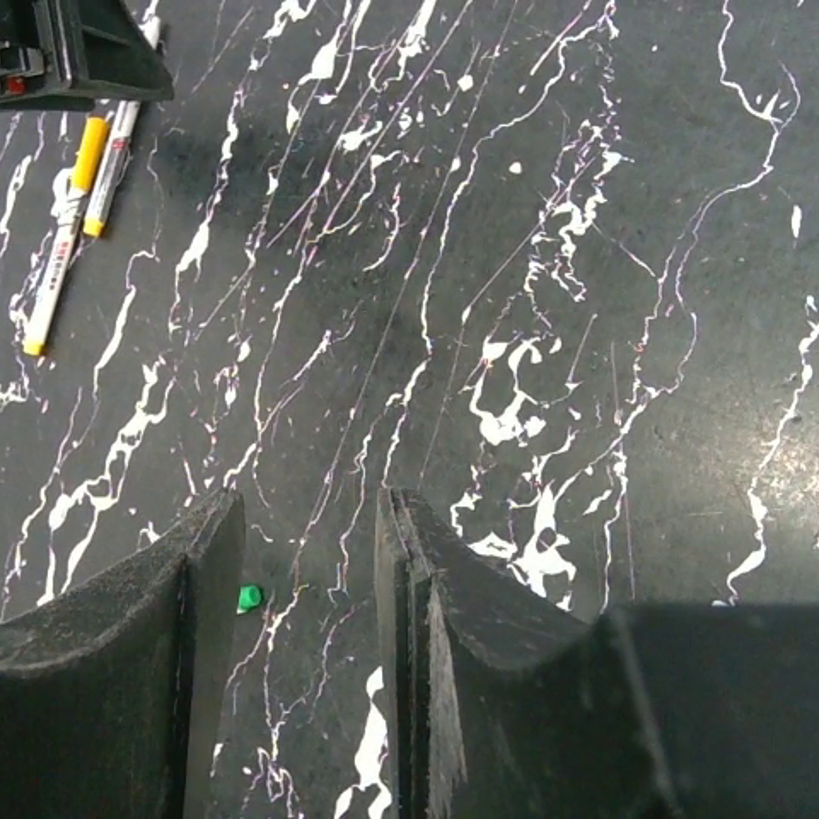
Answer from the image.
Operator: What is the depth gap between the gripper fingertips and the yellow-orange cap at 94,137, along the approach direction only? In inches, please.
Robot: 12.5 inches
Operator: Does the yellow-orange cap at 94,137 lie on the left-hand or right-hand side of the gripper?
Robot: Left
